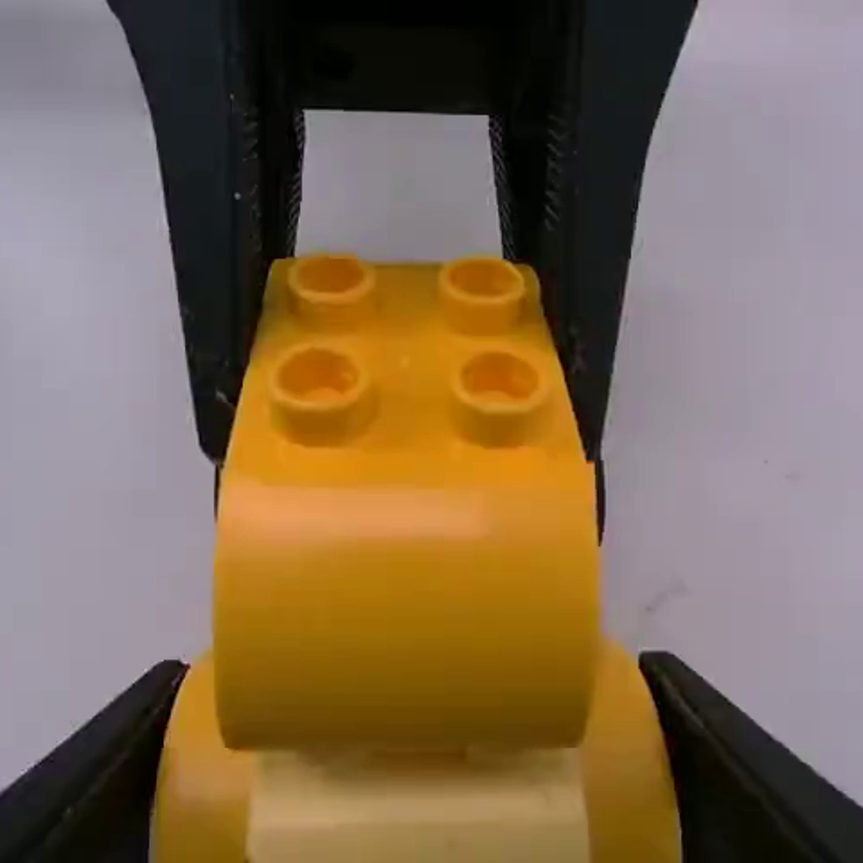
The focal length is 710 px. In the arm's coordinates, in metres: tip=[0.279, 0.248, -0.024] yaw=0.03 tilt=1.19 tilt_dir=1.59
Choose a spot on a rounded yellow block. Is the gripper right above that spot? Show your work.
Rounded yellow block: pixel (407, 603)
Going straight down, the gripper lands at: (422, 698)
Error right in the picture: about -0.002 m
Error up in the picture: about -0.009 m (as if seen from straight overhead; perspective puts the point's pixel above the landing spot)
Picture right, in the arm's axes = (cos(yaw), sin(yaw)) = (cos(0.03), sin(0.03)) = (1.000, 0.030)
Picture up, in the arm's axes = (-sin(yaw), cos(yaw)) = (-0.030, 1.000)
Move = error right * picture right + error up * picture up = -0.002 * (1.000, 0.030) + (-0.009) * (-0.030, 1.000) = (-0.002, -0.009) m
New position = tip + move = (0.279, 0.248) + (-0.002, -0.009) = (0.277, 0.239) m
Length of the move = sqrt((-0.002)^2 + (-0.009)^2) = 0.009 m
Lined up (within 0.02 m)? 0.009 < 0.02, so yes
